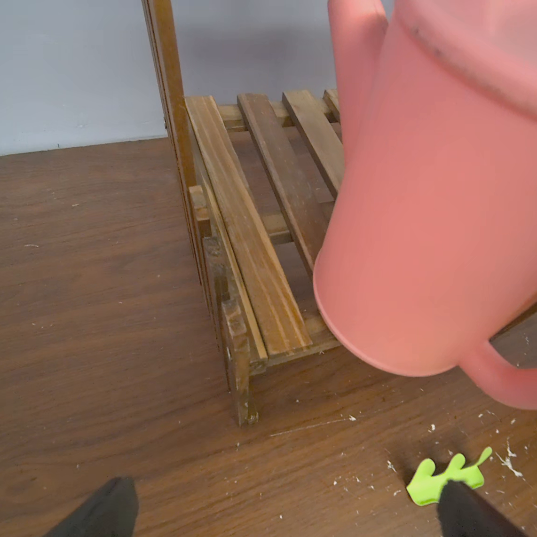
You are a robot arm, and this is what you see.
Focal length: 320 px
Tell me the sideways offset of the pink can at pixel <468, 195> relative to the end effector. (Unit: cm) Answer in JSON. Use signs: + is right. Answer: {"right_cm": 4.6}
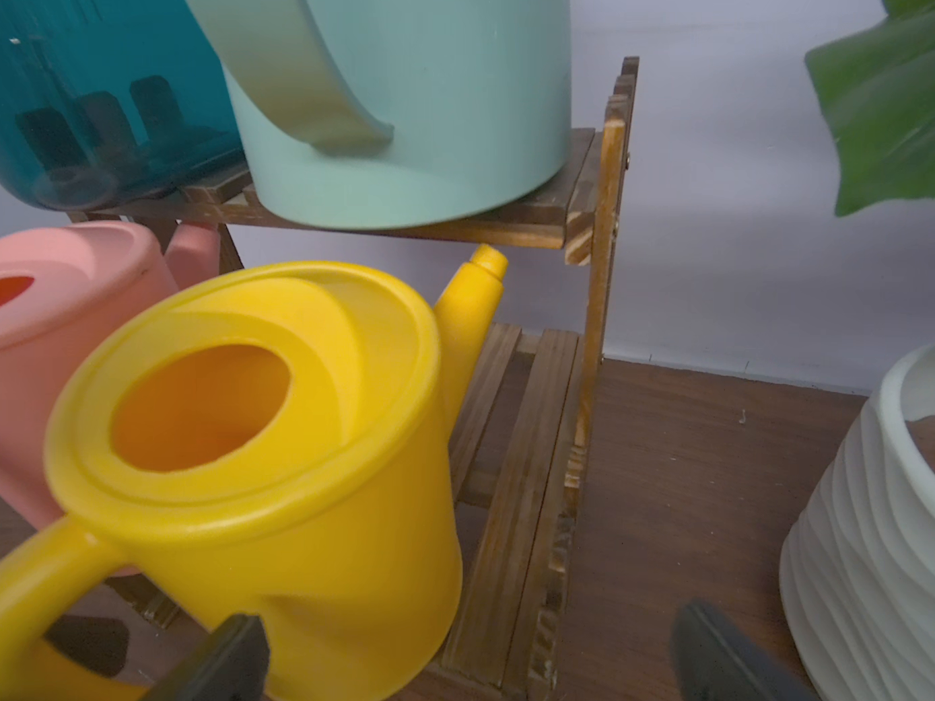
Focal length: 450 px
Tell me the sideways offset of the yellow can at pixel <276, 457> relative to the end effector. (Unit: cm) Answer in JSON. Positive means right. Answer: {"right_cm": -3.9}
